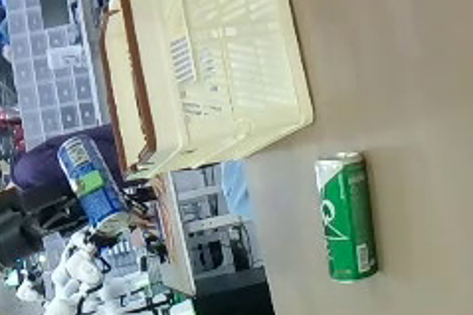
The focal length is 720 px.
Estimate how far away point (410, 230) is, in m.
0.659
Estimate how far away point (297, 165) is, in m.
0.934
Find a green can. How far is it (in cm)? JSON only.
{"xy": [341, 218], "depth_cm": 72.7}
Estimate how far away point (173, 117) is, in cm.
78.5
